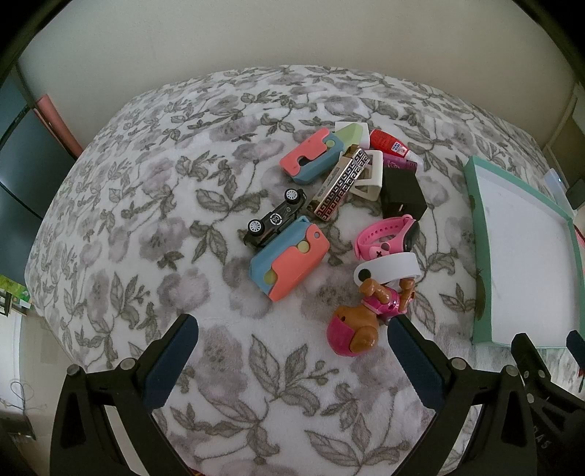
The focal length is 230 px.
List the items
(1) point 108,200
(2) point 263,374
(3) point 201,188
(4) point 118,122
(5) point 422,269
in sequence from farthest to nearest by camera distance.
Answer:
(4) point 118,122, (1) point 108,200, (3) point 201,188, (5) point 422,269, (2) point 263,374

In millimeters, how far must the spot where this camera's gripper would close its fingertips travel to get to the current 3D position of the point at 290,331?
63

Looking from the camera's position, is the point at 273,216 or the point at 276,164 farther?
the point at 276,164

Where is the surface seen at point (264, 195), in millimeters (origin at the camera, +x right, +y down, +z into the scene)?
(-31, -62, 242)

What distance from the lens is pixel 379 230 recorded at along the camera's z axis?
7.91 inches

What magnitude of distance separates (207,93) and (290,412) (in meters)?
0.56

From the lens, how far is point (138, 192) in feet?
0.90

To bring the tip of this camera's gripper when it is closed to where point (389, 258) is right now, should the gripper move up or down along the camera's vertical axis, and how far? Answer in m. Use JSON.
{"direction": "up", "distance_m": 0.030}

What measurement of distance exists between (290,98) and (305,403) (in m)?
0.42

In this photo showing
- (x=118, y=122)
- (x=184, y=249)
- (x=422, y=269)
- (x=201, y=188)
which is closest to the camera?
(x=422, y=269)

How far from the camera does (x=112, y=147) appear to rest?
0.36 m

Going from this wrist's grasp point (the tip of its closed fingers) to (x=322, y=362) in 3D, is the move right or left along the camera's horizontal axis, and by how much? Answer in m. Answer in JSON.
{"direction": "right", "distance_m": 0.026}

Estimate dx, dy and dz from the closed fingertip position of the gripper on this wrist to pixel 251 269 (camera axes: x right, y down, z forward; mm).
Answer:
(-32, -21, 48)

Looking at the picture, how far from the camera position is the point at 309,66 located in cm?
37.8

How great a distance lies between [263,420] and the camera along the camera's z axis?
0.15m

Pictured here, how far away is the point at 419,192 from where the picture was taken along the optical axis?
19.4 centimetres

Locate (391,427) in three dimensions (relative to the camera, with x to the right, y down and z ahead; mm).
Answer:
(86, 152, 137)

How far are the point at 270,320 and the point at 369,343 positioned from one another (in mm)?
88

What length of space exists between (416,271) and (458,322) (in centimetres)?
8.6

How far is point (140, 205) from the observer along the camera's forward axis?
26.3 cm

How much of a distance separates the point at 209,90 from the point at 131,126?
0.718 ft

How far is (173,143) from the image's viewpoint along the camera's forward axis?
12.38 inches

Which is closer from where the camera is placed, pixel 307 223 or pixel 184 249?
pixel 307 223

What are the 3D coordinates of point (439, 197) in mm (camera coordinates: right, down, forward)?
(175, -64, 219)

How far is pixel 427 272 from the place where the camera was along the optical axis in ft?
0.62

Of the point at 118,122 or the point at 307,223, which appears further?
the point at 118,122

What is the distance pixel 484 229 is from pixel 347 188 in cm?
15.6
